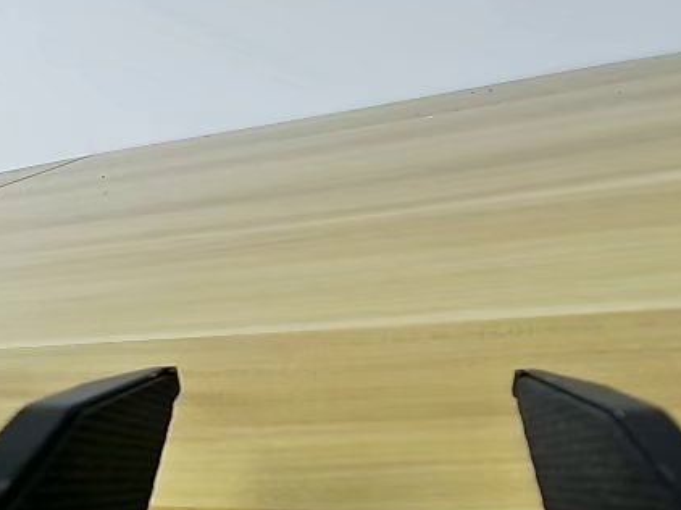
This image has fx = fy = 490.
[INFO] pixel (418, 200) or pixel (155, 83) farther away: pixel (155, 83)
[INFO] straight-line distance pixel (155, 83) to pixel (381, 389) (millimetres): 525
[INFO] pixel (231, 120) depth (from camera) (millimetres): 573
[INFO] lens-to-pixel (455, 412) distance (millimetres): 134
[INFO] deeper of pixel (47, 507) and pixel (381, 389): pixel (381, 389)
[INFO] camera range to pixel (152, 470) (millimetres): 84
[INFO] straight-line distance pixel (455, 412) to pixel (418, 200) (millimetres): 178
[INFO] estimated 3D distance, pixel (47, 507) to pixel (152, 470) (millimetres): 29
